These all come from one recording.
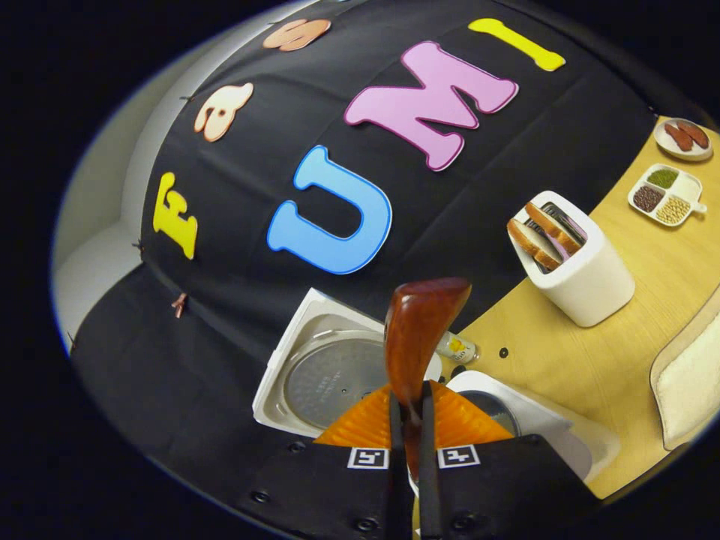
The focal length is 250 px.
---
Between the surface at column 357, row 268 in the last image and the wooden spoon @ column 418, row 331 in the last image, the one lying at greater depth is the surface at column 357, row 268 in the last image.
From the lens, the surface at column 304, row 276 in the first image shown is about 66.1 centimeters away.
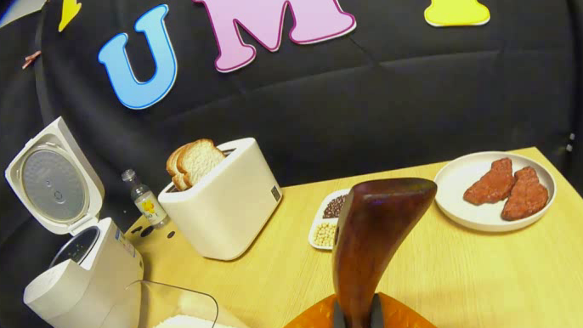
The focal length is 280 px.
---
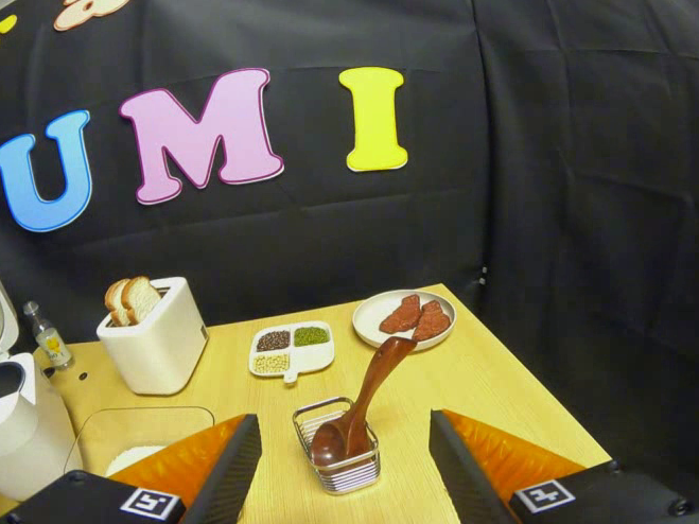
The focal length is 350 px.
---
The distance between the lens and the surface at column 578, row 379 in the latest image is 72.3 centimeters.
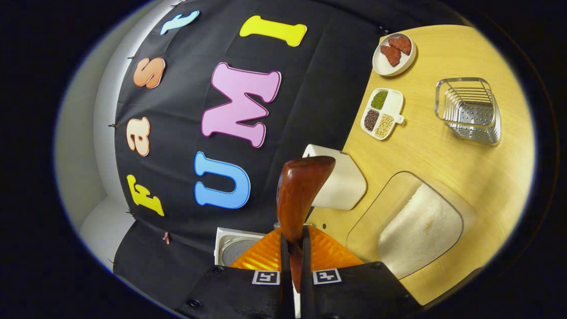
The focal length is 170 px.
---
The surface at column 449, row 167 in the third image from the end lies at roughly 42.0 centimeters from the camera.
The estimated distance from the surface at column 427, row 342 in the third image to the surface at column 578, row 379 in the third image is 55.4 centimeters.
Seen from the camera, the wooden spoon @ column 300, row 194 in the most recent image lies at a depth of 9.5 centimeters.
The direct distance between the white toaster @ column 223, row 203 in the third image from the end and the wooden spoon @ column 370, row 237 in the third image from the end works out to 39.2 centimeters.
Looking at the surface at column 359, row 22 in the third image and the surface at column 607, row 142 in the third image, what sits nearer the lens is the surface at column 607, row 142 in the third image.
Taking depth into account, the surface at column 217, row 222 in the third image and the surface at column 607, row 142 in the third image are 93.1 centimeters apart.
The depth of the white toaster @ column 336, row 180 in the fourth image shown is 39.4 centimeters.
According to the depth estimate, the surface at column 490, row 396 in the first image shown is 21.2 centimeters from the camera.
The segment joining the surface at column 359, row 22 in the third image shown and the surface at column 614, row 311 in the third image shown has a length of 101.4 centimeters.
